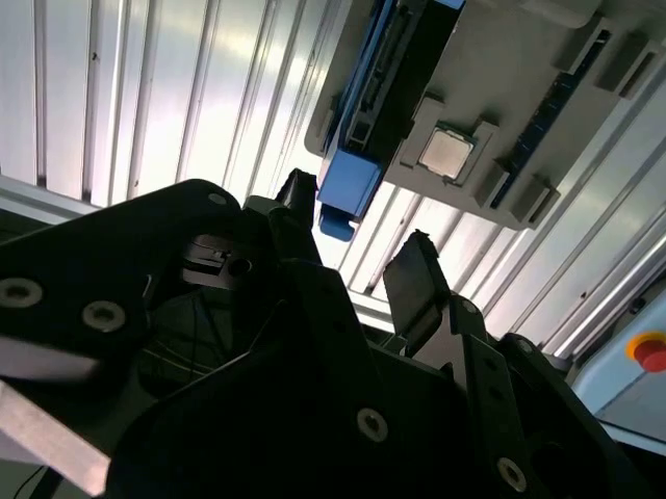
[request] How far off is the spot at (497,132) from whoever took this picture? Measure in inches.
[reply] 12.1
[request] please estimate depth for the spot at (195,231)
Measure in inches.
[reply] 3.6
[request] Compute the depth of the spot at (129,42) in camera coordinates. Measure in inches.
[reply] 12.1
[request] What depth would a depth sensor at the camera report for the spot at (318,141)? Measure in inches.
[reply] 12.9
